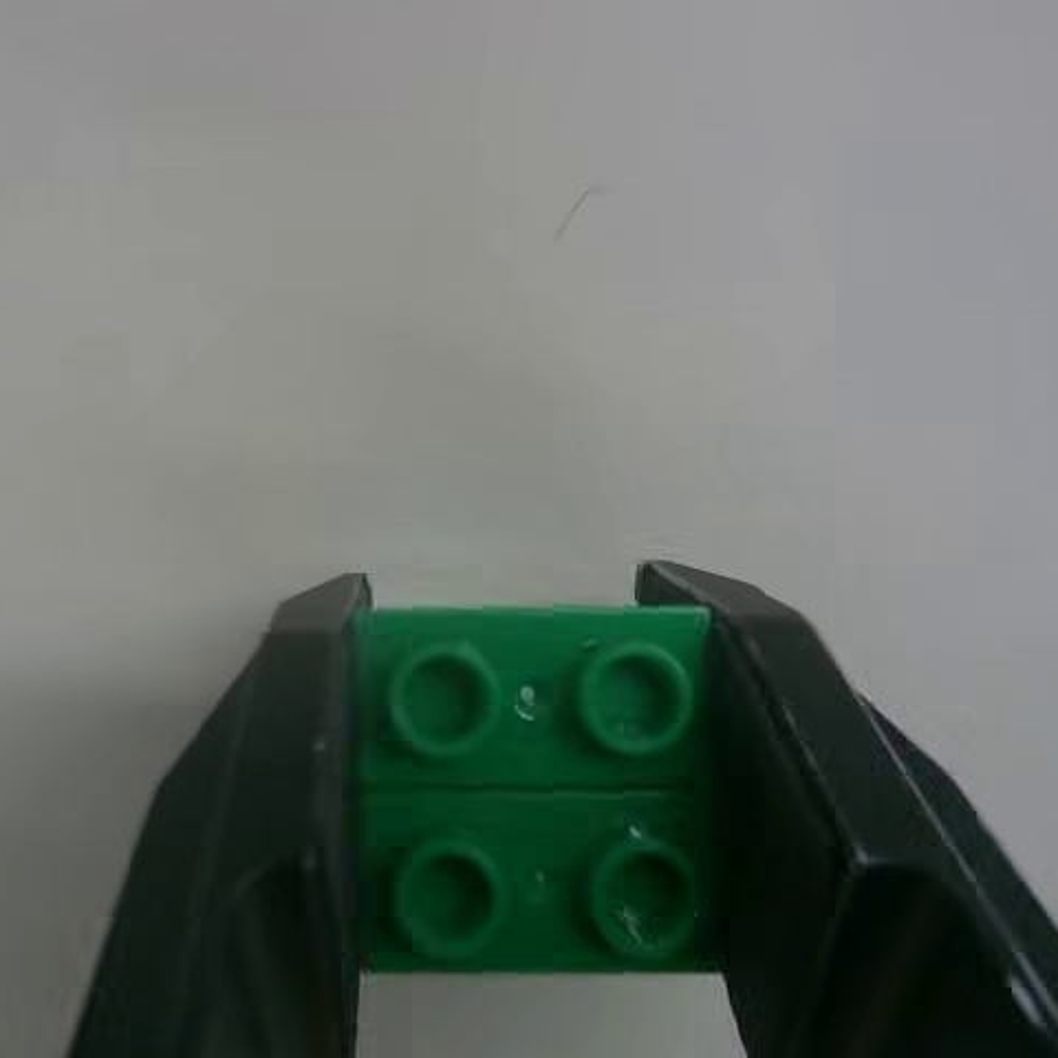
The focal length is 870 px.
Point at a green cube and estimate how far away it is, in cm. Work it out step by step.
Pixel: (534, 785)
Opposite edges: (537, 609), (537, 973)
Span in the image = 973 - 609 = 364 px
Real span: about 3.0 cm
Distance from the camera = focal length * real span / span in the image = 870 * 3.0 / 364 = 7.2 cm
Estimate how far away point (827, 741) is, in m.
0.062
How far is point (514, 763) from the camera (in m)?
0.074
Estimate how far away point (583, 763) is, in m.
0.074
